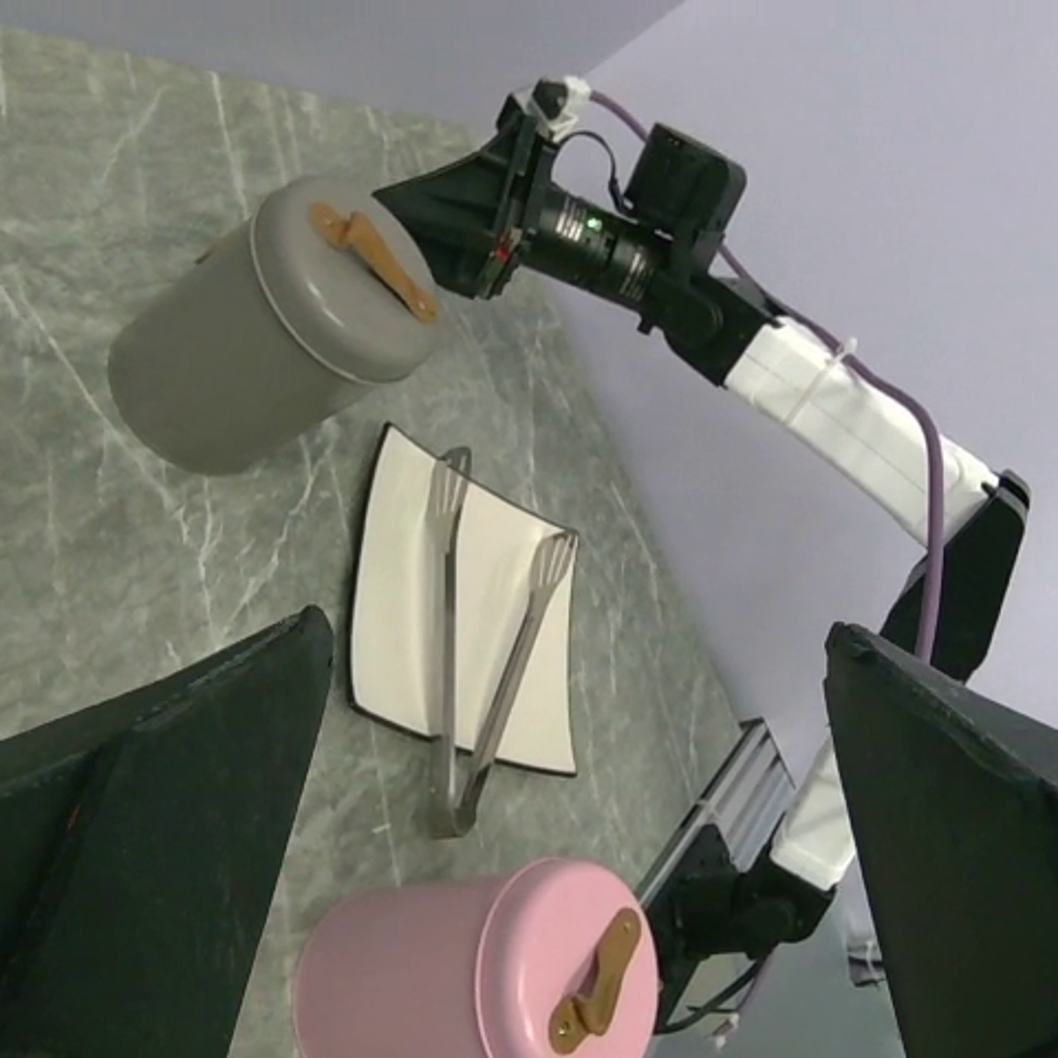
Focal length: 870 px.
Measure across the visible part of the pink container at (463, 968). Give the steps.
Actual size: about 18.7 cm
Edge pixels: (303, 958), (653, 958)
Apparent size = 653 - 303 = 350 px
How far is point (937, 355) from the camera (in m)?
0.802
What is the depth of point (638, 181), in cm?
56.4
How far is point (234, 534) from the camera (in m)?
0.511
